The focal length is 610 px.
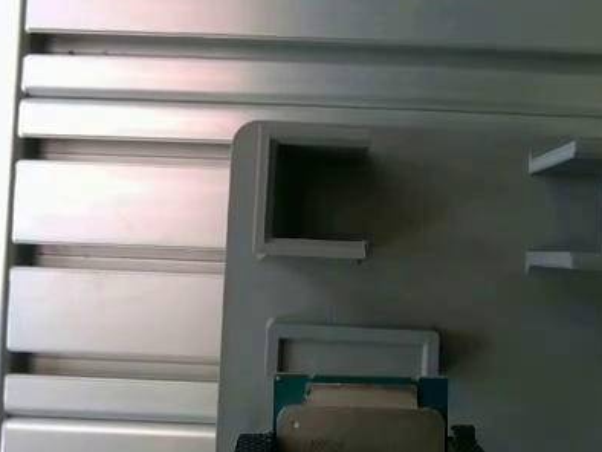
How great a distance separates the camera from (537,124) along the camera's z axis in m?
0.223

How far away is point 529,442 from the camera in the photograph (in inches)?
8.36

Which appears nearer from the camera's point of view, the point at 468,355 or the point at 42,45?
the point at 468,355

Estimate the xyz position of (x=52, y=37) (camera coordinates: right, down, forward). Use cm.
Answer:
(-9.5, -7.3, 23.4)

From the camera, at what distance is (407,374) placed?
0.676 feet

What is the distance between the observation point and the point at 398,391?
0.163 meters

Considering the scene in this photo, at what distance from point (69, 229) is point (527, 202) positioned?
16.8 centimetres

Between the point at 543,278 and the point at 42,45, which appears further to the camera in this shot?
the point at 42,45

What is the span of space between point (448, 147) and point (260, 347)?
0.098 metres

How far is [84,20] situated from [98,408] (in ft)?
0.476

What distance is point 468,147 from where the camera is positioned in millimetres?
216

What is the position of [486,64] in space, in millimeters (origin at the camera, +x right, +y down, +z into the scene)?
(70, -61, 225)

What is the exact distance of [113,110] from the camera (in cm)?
22.9

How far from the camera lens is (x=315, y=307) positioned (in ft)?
0.708

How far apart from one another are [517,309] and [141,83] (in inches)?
6.35

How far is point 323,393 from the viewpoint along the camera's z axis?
0.532ft

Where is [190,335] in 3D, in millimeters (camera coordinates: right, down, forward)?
(-40, 40, 225)

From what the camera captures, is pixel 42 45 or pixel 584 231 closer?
pixel 584 231

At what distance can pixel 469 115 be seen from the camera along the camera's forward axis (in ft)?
0.734

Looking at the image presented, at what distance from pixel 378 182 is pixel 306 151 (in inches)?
1.37

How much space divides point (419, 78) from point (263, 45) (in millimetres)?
60
